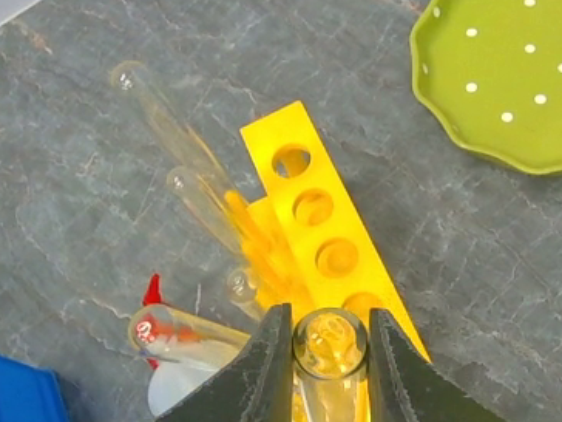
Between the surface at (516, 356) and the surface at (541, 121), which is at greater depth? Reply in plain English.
The surface at (541, 121), it's more distant.

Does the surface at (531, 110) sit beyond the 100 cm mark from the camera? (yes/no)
No.

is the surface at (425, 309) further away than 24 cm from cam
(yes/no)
Yes.

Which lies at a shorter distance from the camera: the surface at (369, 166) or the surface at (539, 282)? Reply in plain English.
The surface at (539, 282) is in front.

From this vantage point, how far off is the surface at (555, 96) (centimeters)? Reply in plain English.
Maybe 39.4 cm.

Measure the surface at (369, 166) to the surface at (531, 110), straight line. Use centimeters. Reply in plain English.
About 11.5 cm.

